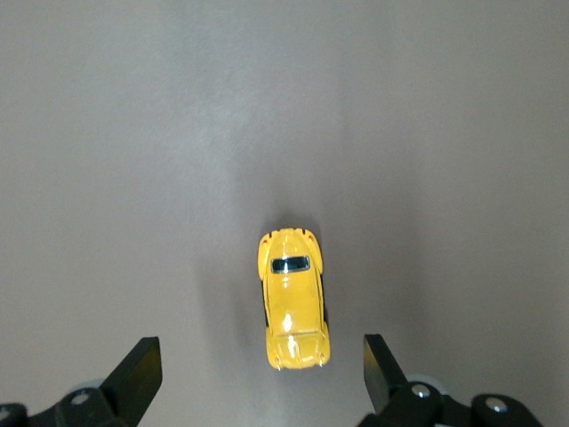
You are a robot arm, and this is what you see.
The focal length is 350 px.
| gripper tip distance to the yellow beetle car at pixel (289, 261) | 8 cm. |
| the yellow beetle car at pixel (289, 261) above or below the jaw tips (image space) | Above. |
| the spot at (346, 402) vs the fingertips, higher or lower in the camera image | Lower. |
